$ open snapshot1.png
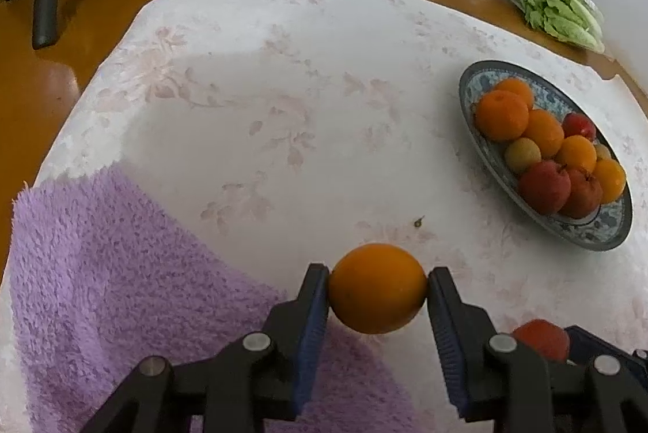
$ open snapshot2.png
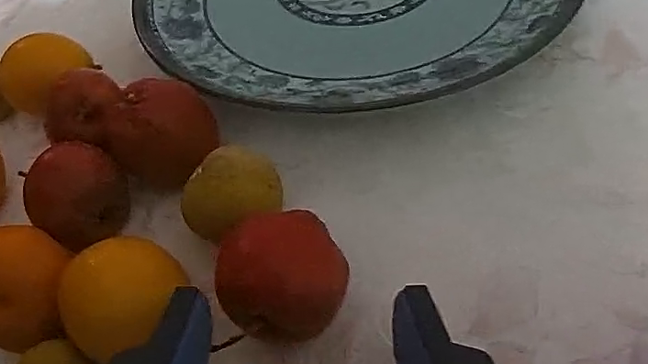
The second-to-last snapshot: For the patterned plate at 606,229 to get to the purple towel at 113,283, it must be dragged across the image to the left.
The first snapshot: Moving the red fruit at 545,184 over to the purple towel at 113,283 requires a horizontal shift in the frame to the left.
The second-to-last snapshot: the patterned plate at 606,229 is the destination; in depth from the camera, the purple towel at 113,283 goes farther
